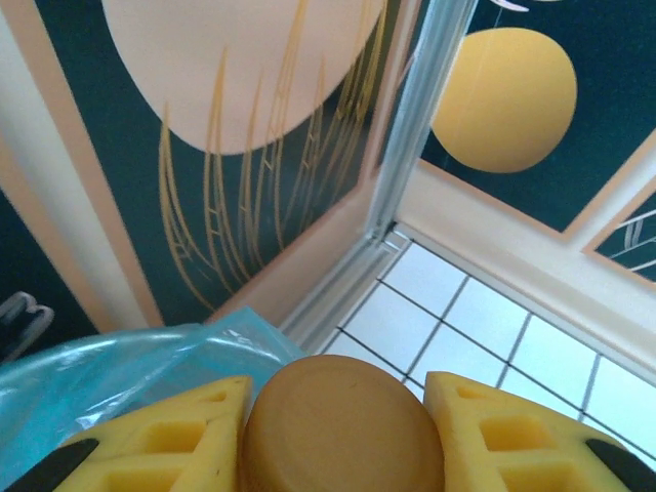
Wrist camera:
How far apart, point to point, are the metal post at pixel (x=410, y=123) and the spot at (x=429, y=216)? roughly 16.9 cm
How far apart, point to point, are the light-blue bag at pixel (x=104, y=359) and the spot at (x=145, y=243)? roughly 9.4 cm
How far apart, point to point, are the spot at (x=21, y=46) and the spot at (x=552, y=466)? roughly 20.3 cm
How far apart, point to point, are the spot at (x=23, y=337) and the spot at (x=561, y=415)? roughly 26.0 cm
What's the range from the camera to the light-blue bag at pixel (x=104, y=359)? roughly 19.1 cm
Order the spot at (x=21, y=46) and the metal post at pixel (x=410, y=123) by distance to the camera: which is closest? the spot at (x=21, y=46)
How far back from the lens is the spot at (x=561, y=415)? roughly 7.1 cm
